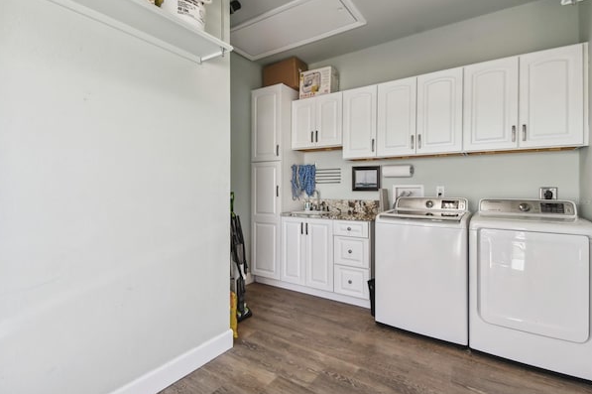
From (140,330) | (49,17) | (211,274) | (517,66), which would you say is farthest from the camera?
(517,66)

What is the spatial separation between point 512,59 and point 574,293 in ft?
5.84

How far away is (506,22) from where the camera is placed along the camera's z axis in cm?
282

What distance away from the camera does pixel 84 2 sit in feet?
4.39

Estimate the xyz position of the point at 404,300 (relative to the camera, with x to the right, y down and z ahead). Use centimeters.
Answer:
(86, 82, 245)

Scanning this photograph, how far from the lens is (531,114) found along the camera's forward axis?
7.95 feet

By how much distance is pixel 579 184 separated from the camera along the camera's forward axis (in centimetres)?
252

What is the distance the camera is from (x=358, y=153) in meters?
3.21

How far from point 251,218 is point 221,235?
1.64 m

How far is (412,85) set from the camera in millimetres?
2916

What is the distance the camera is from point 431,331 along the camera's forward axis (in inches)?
91.9

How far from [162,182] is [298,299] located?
2.03 meters

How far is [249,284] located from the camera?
12.1ft

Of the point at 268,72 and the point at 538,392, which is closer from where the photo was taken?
the point at 538,392

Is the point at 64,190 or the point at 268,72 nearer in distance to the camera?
the point at 64,190

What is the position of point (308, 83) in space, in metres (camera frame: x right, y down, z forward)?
(0.15, -1.33, 3.64)

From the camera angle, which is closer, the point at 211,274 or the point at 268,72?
the point at 211,274

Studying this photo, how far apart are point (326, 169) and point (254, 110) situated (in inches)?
44.5

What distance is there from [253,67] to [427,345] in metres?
3.45

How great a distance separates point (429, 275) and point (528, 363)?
30.1 inches

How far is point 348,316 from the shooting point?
2810mm

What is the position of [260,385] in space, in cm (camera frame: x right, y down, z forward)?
(-21, 112, 180)

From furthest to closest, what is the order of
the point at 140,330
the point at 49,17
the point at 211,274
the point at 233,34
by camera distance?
the point at 233,34 → the point at 211,274 → the point at 140,330 → the point at 49,17
